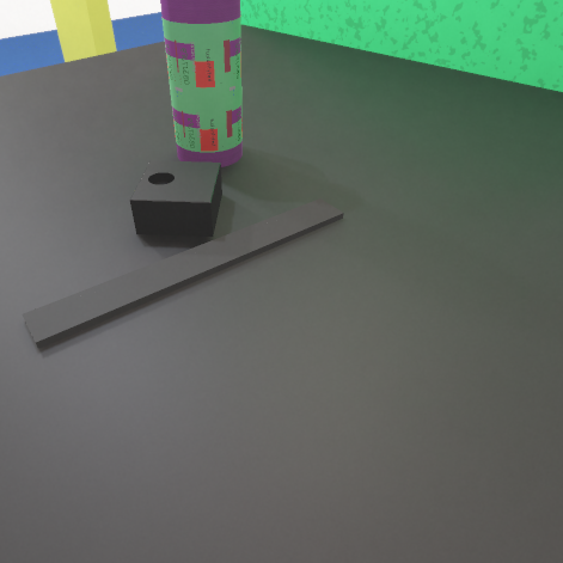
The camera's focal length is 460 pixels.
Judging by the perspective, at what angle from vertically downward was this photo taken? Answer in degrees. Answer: 50°
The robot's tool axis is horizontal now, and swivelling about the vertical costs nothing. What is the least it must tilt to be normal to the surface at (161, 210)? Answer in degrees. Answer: 0°
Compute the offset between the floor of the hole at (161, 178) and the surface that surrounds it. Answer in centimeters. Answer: 0.7 centimeters
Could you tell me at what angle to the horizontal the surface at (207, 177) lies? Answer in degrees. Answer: 0°
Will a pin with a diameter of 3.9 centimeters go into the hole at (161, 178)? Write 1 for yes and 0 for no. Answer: 0
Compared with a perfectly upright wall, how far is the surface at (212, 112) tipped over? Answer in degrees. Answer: 0°
